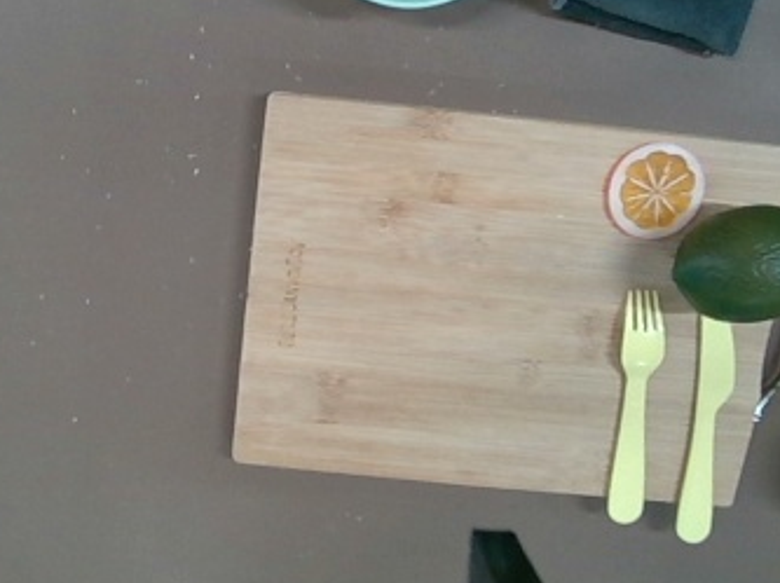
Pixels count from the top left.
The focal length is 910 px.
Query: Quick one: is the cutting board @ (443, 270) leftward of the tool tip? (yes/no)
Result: no
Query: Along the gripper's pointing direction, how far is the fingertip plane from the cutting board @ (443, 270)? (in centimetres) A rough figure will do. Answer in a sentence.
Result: The forward distance from the fingertips along the gripper's axis to the cutting board @ (443, 270) is 39cm.
